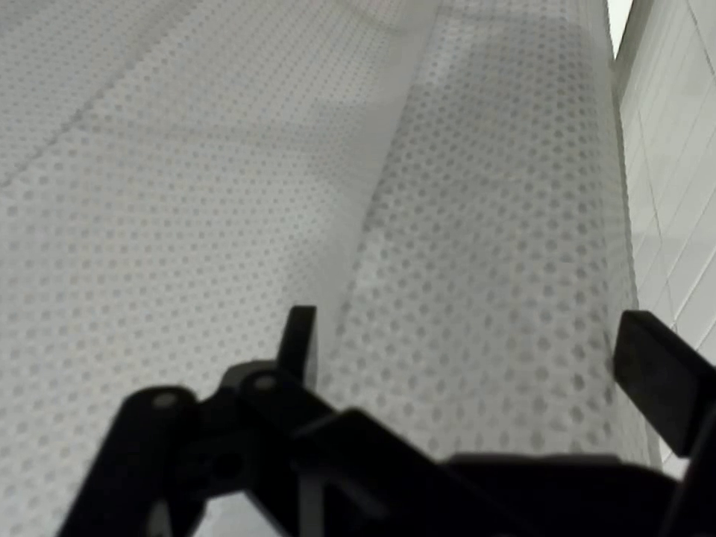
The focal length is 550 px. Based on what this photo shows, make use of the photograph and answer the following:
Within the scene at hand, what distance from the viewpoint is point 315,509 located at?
3.77 inches

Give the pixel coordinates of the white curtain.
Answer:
[471, 260]

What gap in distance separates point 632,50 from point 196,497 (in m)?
1.306

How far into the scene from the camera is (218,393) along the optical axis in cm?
11.9

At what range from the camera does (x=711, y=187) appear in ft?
2.118

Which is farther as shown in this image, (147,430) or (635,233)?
(635,233)

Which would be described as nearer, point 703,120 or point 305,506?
point 305,506

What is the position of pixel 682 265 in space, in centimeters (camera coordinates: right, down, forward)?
(42.3, -0.3, 70.7)

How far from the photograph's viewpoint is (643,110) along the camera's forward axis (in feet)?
3.321

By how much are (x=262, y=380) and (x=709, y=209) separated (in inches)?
27.21

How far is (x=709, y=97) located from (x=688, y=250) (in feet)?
0.649

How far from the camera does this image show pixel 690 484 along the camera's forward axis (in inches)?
3.08

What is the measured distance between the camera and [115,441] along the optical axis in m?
0.095

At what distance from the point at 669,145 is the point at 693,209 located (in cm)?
18.3

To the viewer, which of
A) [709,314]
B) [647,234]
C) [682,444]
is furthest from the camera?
[647,234]

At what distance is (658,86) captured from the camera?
3.084 feet

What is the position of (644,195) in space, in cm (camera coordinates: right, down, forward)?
(49.2, -12.7, 93.5)

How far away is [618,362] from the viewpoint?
15.7cm
